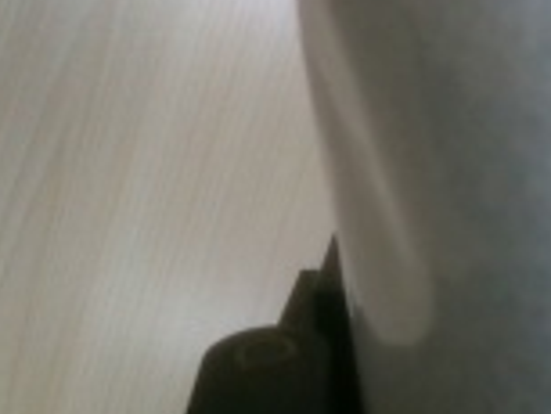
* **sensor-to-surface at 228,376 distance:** 2.9 in
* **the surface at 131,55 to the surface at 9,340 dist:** 4.0 in
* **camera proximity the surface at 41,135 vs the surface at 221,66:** the surface at 41,135
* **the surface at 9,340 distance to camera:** 11.2 in
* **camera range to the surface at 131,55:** 11.1 in
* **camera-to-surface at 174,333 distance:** 15.9 in
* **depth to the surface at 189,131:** 13.3 in
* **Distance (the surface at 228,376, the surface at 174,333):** 13.3 in
